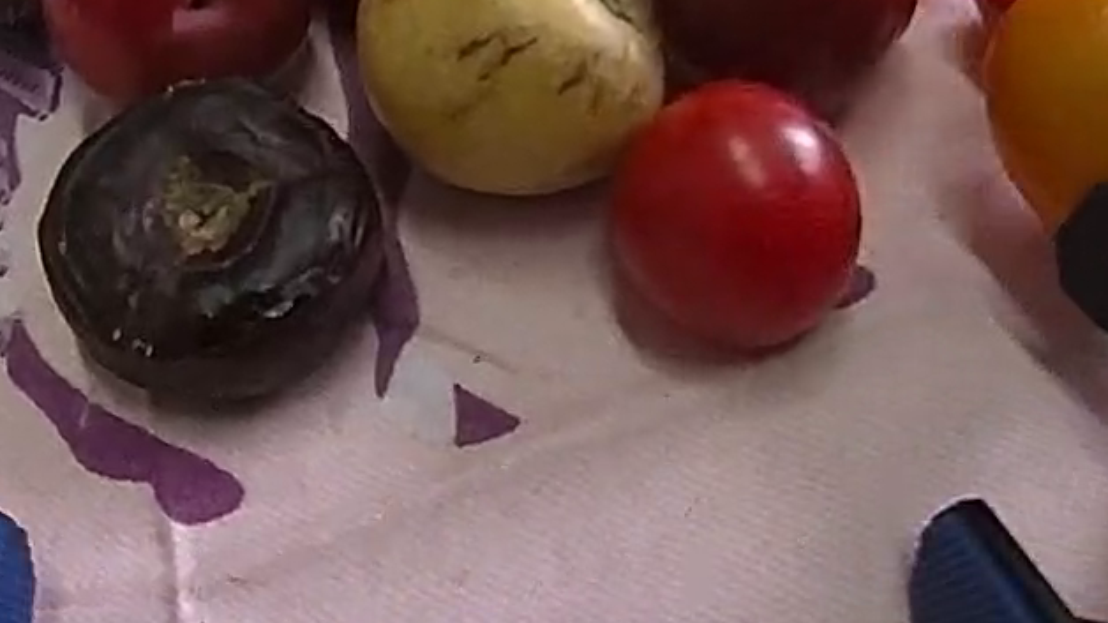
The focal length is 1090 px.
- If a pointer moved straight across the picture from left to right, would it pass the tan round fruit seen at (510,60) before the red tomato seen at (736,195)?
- Yes.
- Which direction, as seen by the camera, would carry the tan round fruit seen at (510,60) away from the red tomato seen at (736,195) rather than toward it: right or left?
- Left.
